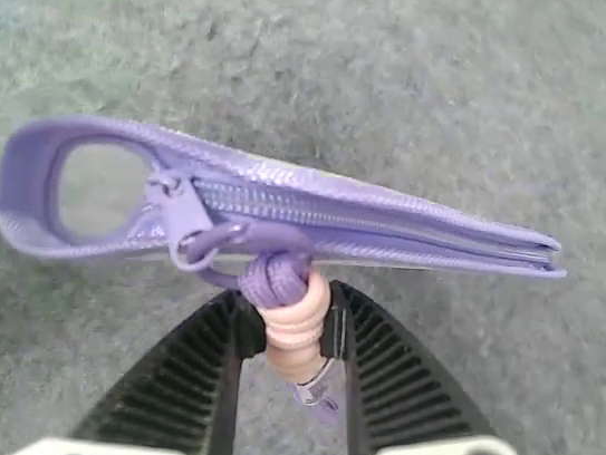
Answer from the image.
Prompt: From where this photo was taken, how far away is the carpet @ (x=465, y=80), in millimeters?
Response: 346

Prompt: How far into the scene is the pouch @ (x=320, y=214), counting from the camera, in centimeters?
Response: 11.2

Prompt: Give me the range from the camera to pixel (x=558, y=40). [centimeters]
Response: 36.4

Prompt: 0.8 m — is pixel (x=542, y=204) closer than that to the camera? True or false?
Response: true

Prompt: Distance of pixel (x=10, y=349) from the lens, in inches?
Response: 10.9

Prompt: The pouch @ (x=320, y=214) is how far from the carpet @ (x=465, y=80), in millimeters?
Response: 277

